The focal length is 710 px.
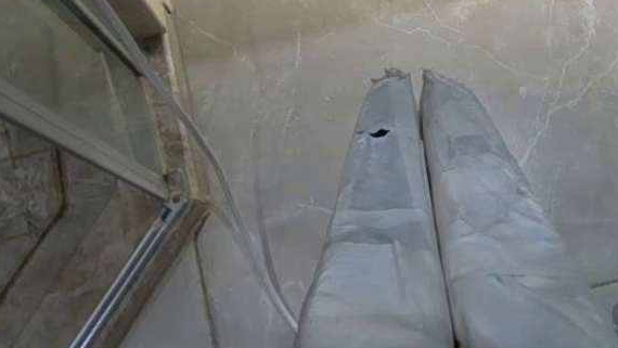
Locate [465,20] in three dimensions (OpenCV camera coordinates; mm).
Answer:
(166, -162, 725)

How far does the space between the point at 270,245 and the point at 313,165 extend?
90 mm

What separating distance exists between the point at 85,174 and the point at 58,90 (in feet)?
0.746

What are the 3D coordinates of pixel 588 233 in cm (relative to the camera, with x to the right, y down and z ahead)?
(27.4, 5.9, 67.4)

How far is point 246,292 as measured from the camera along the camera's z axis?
2.248 ft

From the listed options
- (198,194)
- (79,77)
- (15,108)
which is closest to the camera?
(15,108)

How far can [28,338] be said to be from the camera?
649mm

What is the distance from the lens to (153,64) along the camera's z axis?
0.698m

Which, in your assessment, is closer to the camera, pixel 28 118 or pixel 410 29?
pixel 28 118

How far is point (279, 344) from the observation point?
2.207 feet

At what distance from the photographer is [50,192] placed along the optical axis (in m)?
0.690

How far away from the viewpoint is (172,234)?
660 millimetres

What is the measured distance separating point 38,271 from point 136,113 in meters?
0.172

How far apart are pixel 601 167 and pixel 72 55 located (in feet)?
1.640

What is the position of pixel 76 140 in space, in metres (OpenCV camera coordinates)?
(-0.146, -0.021, 0.454)

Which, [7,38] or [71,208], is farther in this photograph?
[71,208]

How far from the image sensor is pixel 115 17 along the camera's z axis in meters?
0.615

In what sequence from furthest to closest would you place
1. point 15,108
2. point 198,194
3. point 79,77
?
point 198,194 → point 79,77 → point 15,108

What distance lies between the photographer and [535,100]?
70.3 centimetres

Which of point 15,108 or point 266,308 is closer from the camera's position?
point 15,108

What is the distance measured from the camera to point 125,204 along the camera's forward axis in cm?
66.4

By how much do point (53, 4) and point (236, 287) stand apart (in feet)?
1.034
